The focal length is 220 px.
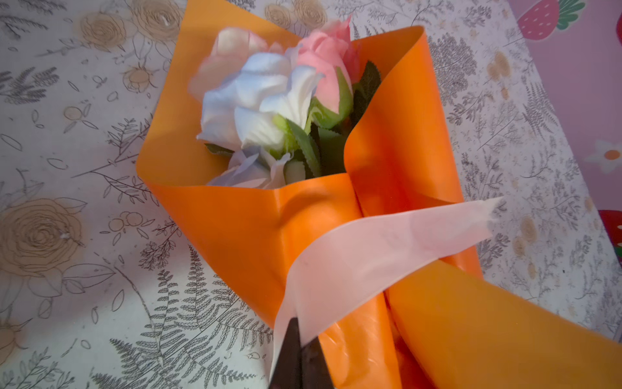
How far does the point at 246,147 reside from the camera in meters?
0.124

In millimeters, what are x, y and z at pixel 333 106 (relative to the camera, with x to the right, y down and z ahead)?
(23, -67, 161)

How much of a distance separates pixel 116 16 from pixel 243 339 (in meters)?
0.250

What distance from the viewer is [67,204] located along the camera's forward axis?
13.9 cm

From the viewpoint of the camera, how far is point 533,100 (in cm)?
39.2

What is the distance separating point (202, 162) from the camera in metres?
0.168

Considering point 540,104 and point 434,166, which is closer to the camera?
point 434,166

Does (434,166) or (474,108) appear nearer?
(434,166)

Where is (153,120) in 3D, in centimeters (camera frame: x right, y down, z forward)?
(-10.9, -5.7, 16.0)

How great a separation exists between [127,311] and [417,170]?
20.5 cm

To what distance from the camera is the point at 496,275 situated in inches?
11.09

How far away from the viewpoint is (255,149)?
12.5 centimetres

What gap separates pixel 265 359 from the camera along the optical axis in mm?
167

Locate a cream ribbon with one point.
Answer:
(370, 249)

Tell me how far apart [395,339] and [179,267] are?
172 mm

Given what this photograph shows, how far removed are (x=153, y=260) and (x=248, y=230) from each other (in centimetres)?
9.5

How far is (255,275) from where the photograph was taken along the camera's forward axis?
11.1 cm

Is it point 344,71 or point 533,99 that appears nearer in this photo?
point 344,71
